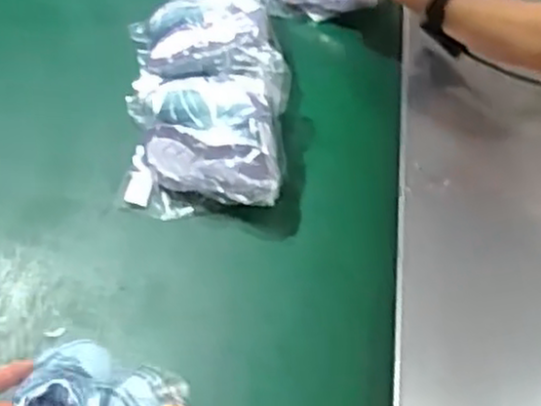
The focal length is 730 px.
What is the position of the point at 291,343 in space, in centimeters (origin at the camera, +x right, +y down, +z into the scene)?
(2.0, 14.7, 78.0)

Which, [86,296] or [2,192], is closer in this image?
[86,296]

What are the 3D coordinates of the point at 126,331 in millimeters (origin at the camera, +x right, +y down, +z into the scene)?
(-155, 136, 767)

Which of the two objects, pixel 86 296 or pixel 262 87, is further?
pixel 262 87

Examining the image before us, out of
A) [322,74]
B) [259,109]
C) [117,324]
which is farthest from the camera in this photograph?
[322,74]

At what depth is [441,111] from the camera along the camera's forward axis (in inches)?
40.53

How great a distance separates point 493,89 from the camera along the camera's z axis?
3.259 feet

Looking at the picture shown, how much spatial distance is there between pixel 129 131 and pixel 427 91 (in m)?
0.430

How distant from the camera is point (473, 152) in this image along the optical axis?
102.5 cm

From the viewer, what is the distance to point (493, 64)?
97.6cm

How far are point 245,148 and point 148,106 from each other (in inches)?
7.24

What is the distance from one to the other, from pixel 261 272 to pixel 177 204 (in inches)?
5.49

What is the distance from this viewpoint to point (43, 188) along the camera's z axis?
0.934 meters

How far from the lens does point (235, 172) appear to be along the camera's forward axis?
0.849 meters

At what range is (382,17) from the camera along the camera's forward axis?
111.2 centimetres

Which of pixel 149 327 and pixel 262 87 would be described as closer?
pixel 149 327

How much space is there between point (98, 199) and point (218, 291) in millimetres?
208

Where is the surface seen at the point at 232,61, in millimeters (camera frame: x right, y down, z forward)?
(-52, -183, 939)

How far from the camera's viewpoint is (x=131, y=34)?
3.607 ft

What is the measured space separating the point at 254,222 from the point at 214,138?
0.112 metres

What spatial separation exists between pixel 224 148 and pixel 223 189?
0.158ft

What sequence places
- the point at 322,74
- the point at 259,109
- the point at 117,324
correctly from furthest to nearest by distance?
the point at 322,74
the point at 259,109
the point at 117,324

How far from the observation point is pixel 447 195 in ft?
2.935
